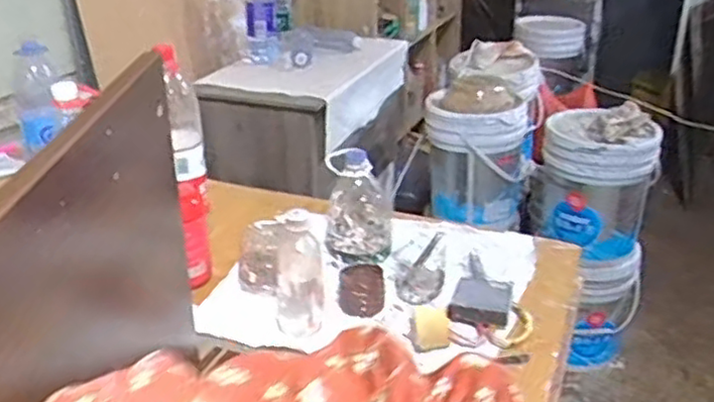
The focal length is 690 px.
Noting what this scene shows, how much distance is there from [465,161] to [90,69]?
1001mm

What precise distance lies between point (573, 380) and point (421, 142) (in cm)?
99.4

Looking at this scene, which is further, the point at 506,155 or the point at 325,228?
the point at 506,155

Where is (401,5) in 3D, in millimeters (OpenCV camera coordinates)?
(176, -767, 2719)

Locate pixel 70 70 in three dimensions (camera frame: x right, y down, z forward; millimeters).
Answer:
(-668, -304, 1612)

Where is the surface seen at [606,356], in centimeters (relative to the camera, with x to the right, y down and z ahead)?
(71.9, 44.6, 199.4)

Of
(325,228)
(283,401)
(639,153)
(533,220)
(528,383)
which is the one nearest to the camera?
(283,401)

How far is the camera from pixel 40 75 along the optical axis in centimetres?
137.7

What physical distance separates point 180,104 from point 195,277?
262mm

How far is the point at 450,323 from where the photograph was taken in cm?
90.0

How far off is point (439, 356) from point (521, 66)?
4.788ft

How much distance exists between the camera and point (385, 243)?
3.408 feet

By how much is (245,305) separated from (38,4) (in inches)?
38.80

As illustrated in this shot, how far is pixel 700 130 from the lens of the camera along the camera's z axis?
245.7cm

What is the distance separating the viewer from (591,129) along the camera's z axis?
1777mm

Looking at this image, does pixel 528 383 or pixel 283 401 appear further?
pixel 528 383

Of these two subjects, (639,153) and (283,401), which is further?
(639,153)

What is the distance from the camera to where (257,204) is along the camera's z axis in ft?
4.26

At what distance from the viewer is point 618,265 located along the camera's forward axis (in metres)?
1.82

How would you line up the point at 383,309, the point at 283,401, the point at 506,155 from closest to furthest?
the point at 283,401
the point at 383,309
the point at 506,155

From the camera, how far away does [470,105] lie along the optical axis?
193.6cm

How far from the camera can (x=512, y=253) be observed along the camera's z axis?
3.611ft

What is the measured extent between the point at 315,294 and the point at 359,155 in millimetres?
249
